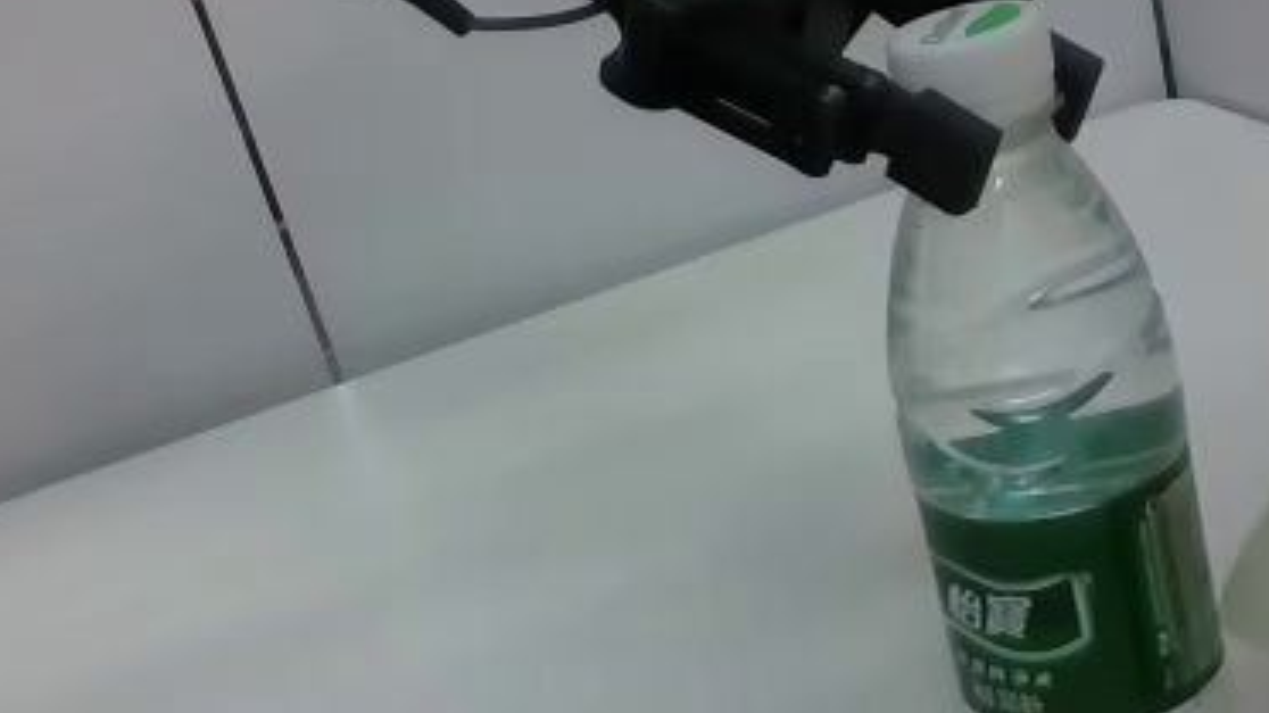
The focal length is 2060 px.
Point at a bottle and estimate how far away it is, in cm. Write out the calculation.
Location: (1028, 336)
Endpoints: (906, 444), (1182, 395)
Size in the image = √((1182 - 906)² + (444 - 395)²) = 280 px
Physical size ≈ 5.8 cm
Distance = focal length × physical size / size in the image = 2060 × 5.8 / 280 = 42.7 cm
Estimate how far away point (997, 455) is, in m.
0.42
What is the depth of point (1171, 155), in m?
0.88
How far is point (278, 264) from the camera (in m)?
0.86
